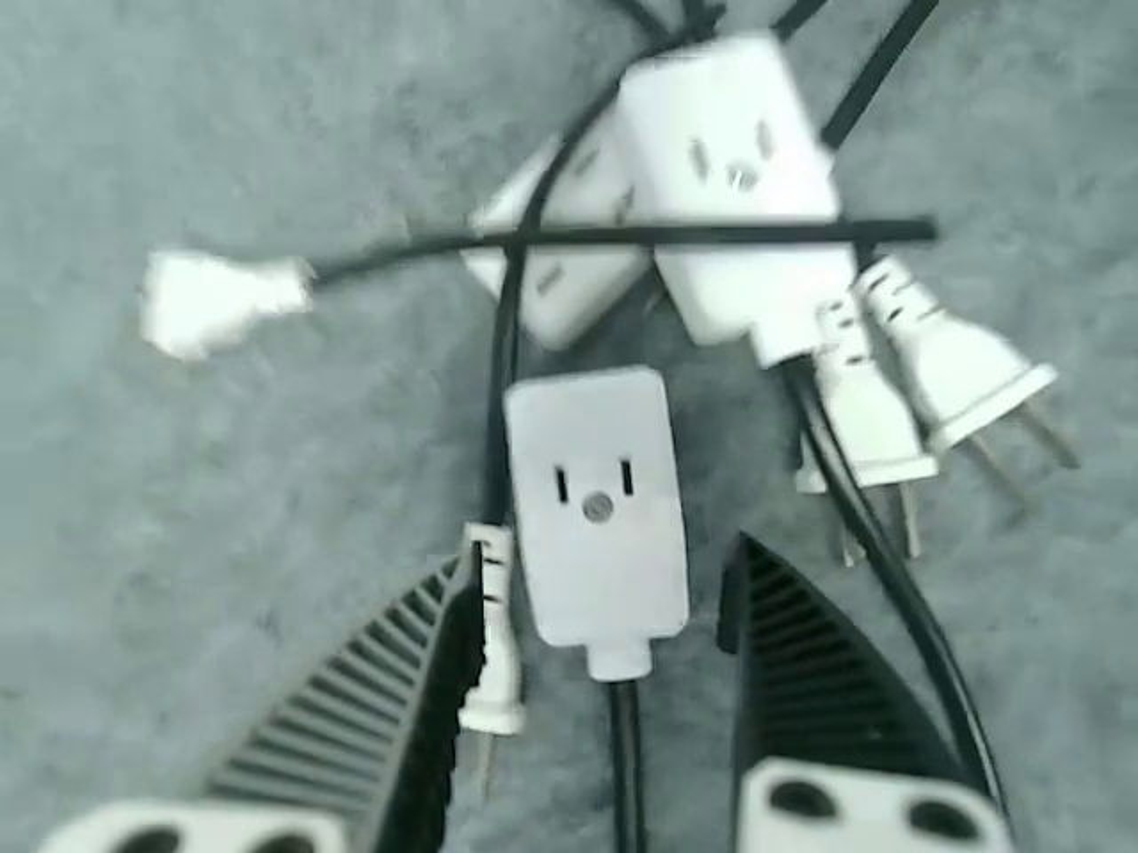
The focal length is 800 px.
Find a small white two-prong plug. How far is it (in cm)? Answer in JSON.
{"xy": [966, 374], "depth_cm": 15.6}
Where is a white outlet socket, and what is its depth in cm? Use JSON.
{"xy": [571, 285], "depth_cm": 16.4}
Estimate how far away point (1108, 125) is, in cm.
17.4
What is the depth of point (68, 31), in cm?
22.6
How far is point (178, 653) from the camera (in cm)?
17.9
